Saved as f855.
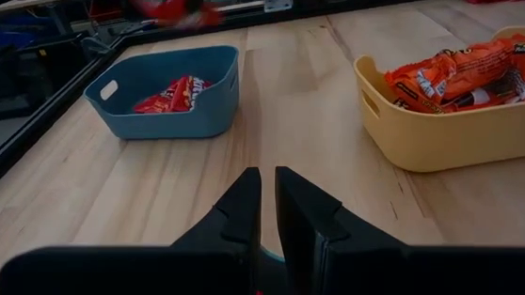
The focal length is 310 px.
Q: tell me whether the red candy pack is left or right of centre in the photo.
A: left
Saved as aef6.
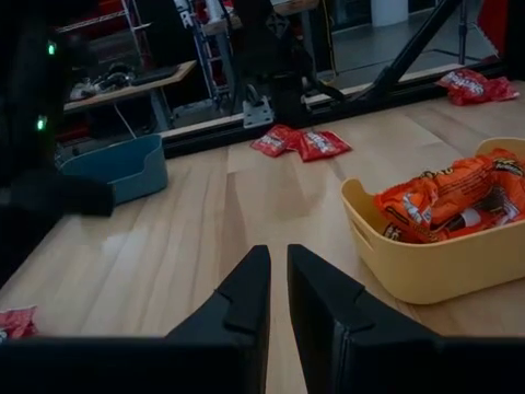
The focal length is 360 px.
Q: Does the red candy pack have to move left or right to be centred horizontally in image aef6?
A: left
